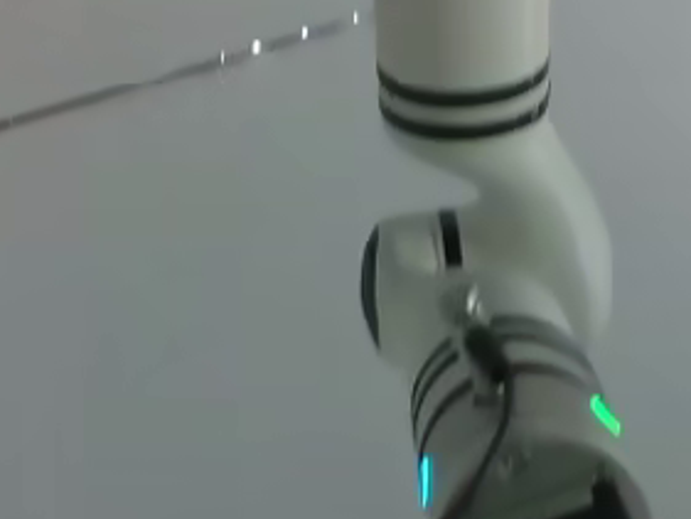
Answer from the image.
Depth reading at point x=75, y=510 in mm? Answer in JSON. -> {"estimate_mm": 833}
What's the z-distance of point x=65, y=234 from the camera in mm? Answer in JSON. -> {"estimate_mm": 801}
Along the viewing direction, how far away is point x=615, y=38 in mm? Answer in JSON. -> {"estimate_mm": 857}
